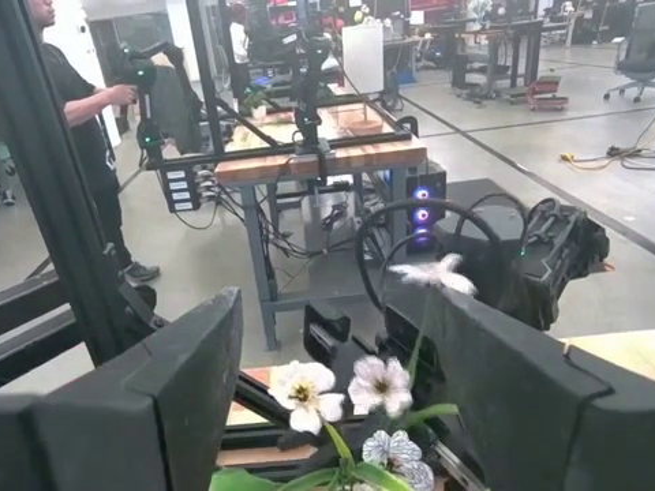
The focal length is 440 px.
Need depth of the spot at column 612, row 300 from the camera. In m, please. About 2.121 m.
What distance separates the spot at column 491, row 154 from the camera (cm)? About 402.3 cm.
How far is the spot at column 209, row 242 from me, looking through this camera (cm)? About 288.4 cm.
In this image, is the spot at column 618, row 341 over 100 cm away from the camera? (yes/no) No.
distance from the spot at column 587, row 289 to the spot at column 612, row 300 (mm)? About 114 mm.
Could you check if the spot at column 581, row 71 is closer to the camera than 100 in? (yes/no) No.
